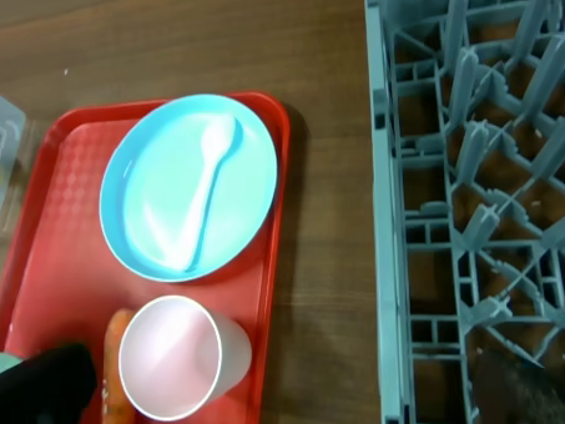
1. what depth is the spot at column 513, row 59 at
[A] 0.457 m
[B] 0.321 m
[B] 0.321 m
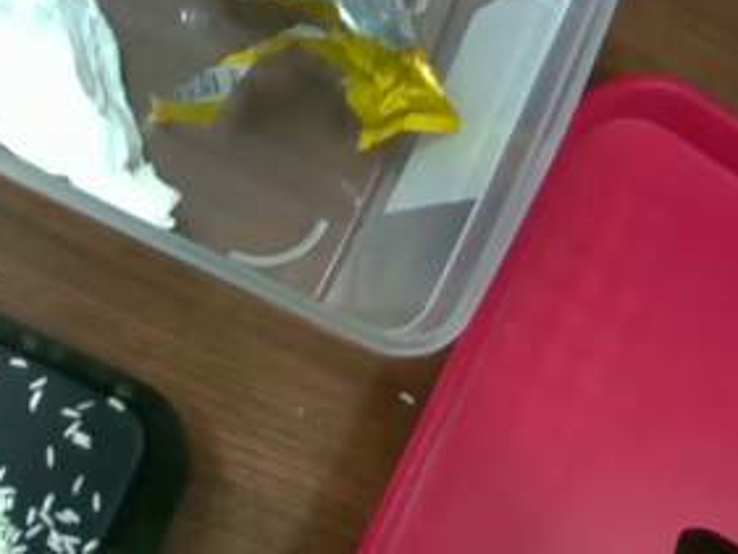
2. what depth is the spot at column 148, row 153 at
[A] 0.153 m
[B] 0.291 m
[B] 0.291 m
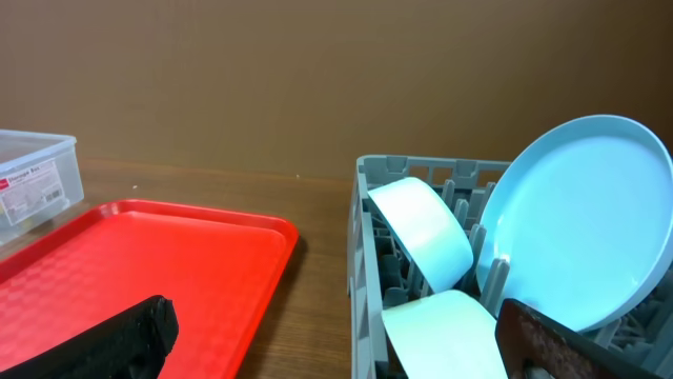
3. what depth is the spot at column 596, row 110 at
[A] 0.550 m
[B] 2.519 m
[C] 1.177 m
[A] 0.550 m
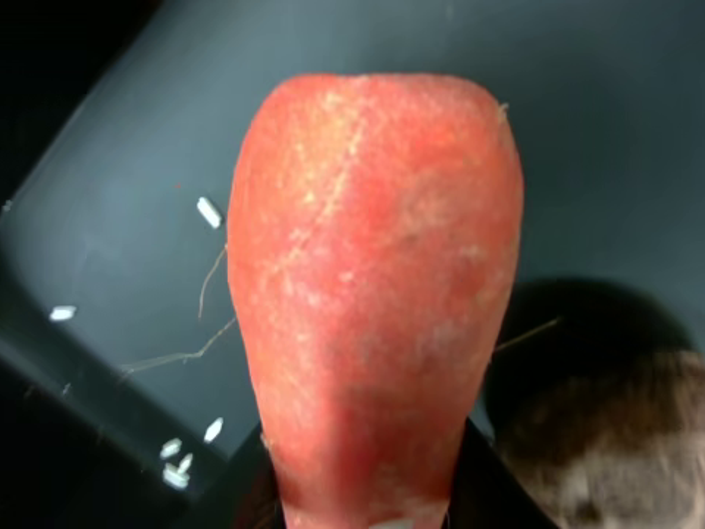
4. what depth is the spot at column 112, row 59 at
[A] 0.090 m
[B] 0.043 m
[A] 0.090 m
